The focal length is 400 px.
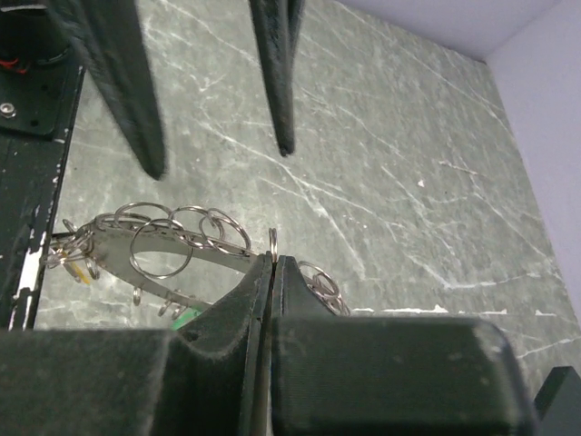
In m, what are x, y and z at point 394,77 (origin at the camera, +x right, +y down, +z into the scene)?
(0.167, -0.226, 0.630)

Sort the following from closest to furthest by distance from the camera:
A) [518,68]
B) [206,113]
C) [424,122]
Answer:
[206,113] < [424,122] < [518,68]

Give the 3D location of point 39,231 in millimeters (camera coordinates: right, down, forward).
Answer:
(-205, 11, 320)

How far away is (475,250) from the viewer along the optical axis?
1.811 feet

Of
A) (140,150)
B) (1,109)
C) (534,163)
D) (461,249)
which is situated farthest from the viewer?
(534,163)

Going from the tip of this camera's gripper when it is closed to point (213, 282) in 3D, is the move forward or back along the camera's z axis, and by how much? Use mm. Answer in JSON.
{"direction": "forward", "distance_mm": 218}

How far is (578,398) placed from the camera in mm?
490

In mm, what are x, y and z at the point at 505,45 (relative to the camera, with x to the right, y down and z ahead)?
(432, -346, 781)

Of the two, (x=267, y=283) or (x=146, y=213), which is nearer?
(x=267, y=283)

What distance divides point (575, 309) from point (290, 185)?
0.502 m

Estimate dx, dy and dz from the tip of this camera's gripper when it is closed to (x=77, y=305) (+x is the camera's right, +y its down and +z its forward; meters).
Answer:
(-0.164, 0.052, 0.163)

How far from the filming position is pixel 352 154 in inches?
20.38

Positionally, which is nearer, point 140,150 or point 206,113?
point 140,150

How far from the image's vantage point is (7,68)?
0.347 metres

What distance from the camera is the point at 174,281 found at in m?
0.353

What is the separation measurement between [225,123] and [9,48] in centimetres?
20.5

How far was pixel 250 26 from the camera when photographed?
20.75 inches

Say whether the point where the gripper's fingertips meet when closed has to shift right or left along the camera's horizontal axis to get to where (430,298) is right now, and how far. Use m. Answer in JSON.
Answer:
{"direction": "right", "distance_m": 0.176}

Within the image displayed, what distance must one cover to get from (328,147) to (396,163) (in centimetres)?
11.0

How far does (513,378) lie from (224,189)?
0.392 metres

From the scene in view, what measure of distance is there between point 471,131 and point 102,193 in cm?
58.8

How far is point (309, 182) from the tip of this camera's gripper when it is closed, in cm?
32.4

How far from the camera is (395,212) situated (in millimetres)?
510

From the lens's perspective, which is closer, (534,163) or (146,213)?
(146,213)

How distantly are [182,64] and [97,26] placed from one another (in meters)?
0.390

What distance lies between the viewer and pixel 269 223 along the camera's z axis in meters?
0.420

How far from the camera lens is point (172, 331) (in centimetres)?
3.6
